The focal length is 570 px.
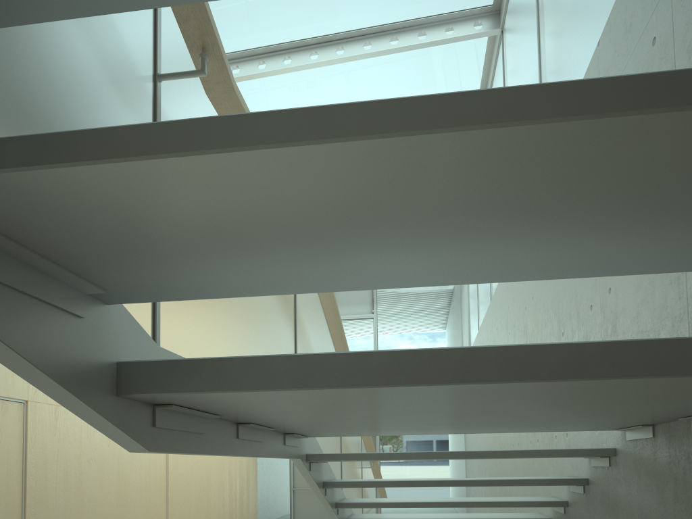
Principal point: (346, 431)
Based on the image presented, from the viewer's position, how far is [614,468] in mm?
2778

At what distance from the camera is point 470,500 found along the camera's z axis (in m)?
3.90

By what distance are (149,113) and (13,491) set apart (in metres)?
5.00

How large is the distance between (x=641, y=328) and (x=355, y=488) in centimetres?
322

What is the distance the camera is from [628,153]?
0.59m

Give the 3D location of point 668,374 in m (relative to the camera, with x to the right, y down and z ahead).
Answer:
(0.56, -0.10, 1.00)

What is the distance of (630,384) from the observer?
3.55 ft

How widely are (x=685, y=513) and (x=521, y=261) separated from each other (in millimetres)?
1566

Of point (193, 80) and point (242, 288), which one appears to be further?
point (193, 80)

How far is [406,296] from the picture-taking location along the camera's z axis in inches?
512

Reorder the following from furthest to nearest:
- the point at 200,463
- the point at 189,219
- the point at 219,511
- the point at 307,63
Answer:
the point at 219,511 → the point at 200,463 → the point at 307,63 → the point at 189,219

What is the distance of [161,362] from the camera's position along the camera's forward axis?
112 centimetres

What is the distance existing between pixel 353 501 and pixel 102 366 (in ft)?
9.80

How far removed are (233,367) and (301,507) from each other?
1216cm

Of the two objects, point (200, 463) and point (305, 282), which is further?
point (200, 463)

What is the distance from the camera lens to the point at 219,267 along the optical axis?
0.91m

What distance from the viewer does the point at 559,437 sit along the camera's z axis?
3869 millimetres

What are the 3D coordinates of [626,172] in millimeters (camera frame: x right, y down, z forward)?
(308, -285, 631)

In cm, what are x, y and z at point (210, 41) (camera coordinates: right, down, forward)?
(-32, -93, 136)

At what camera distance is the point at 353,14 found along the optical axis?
6.01 metres

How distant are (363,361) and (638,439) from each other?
6.11 feet

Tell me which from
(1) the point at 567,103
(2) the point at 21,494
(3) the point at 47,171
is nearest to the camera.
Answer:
(1) the point at 567,103
